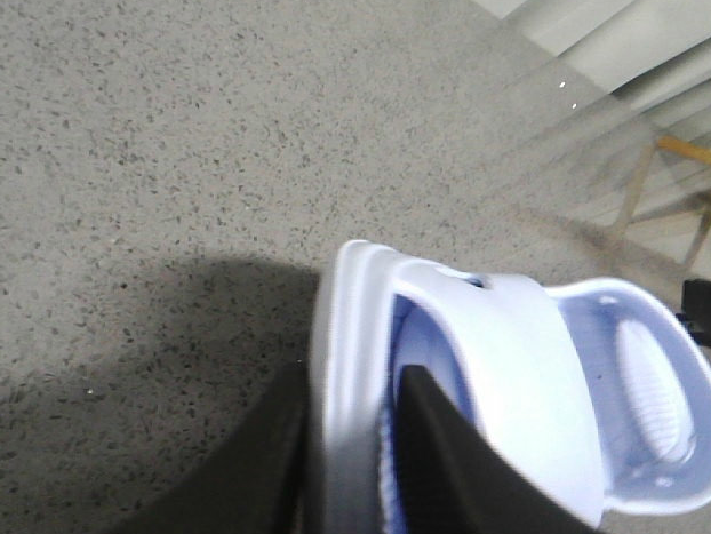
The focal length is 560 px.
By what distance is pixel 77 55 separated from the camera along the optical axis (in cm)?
20.1

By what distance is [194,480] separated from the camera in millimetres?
75

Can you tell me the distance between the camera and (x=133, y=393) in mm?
173

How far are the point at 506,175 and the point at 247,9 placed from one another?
23.3cm

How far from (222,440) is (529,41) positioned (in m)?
0.603

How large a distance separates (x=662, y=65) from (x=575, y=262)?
1.409 feet

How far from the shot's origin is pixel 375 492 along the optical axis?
0.103 m

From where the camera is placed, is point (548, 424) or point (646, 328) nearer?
point (548, 424)

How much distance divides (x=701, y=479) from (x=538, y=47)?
1.637 ft

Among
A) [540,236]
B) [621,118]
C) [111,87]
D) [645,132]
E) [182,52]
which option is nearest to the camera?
[111,87]

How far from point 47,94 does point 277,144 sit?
0.097m

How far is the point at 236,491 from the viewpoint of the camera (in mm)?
76

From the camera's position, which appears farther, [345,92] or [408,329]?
[345,92]

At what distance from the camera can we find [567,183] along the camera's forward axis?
0.514m

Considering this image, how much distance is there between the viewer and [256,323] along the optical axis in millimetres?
214

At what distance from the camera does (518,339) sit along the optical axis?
0.171 m

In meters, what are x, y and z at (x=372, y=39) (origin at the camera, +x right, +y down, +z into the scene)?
(0.011, -0.145, 0.356)

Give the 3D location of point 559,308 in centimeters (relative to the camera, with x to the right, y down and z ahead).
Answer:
(9.5, 1.9, 26.5)

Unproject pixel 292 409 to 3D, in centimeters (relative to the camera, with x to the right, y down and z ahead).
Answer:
(-1.1, 2.5, 9.8)

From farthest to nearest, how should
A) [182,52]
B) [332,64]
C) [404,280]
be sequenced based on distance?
1. [332,64]
2. [182,52]
3. [404,280]

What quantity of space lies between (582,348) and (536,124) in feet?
1.033

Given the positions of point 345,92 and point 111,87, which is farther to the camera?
point 345,92

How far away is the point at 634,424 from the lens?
9.63 inches
